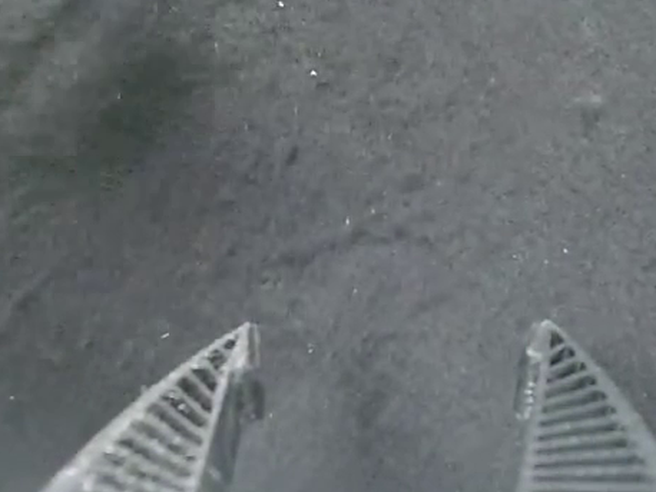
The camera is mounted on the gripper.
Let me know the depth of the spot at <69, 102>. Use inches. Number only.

7

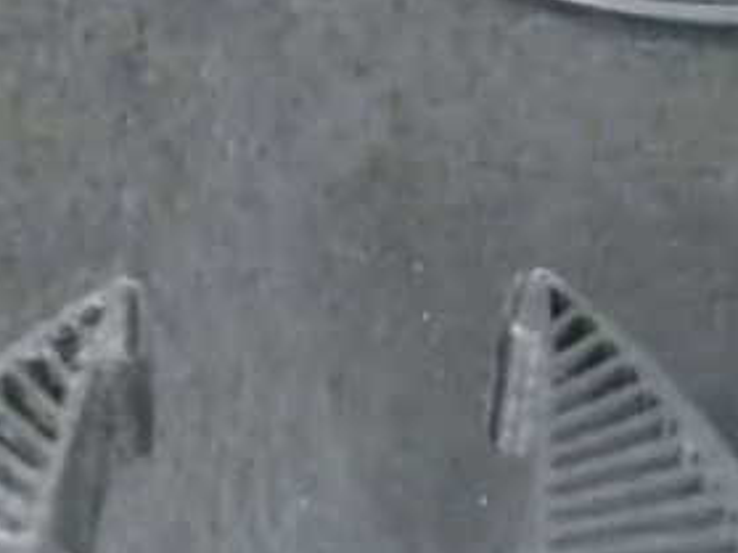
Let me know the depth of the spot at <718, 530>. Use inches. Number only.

4

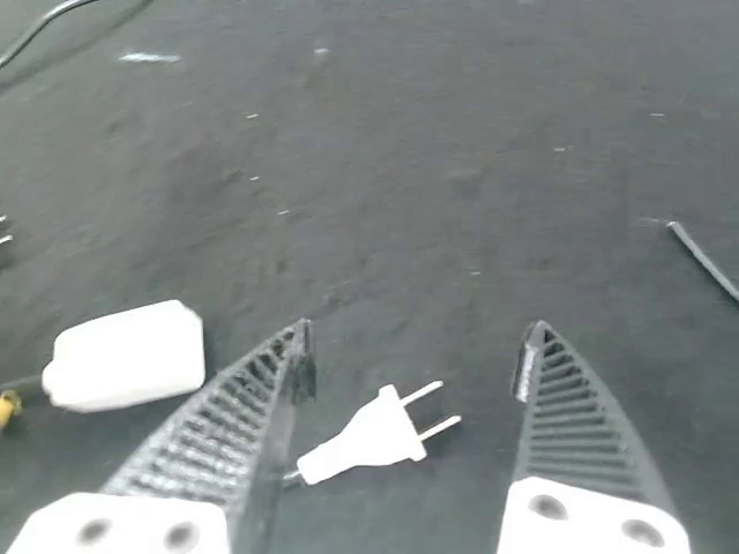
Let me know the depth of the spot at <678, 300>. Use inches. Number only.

7

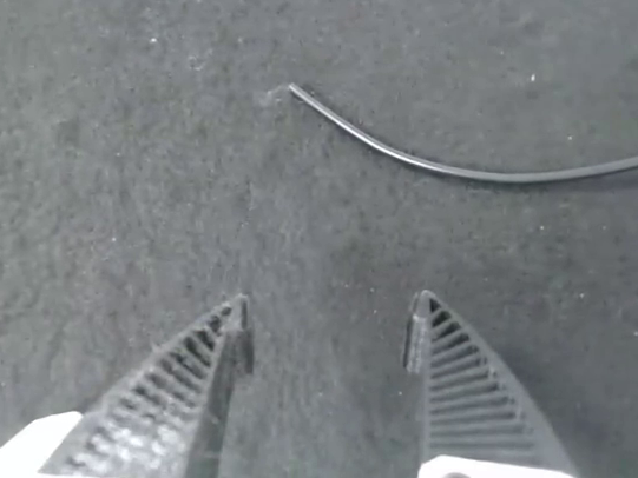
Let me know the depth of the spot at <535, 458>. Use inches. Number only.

3

